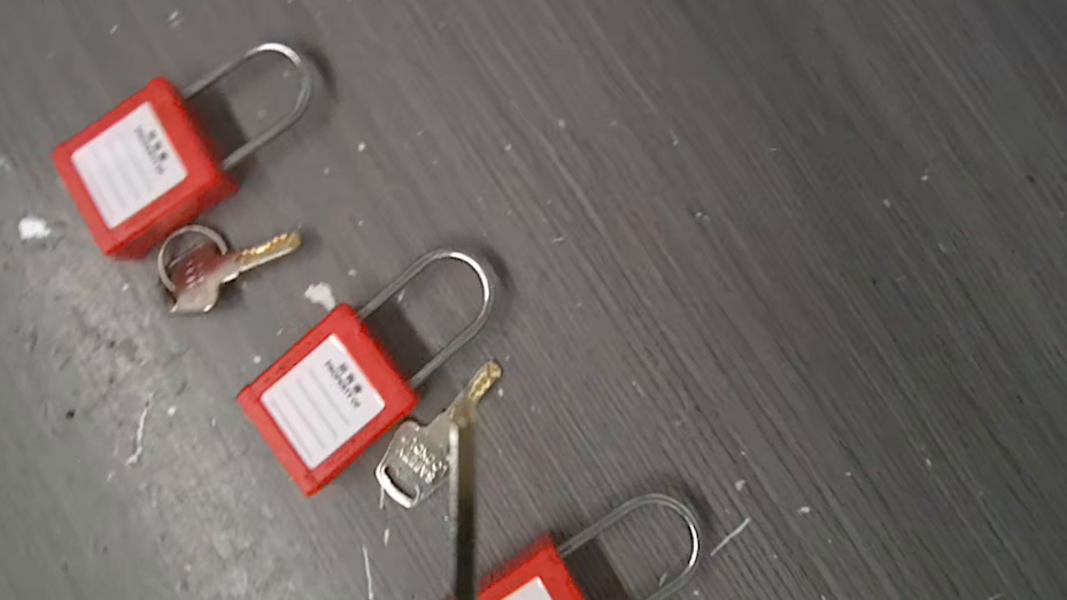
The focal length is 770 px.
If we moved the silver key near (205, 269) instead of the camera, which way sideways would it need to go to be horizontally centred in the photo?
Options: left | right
right
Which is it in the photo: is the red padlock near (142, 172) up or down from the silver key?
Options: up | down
up
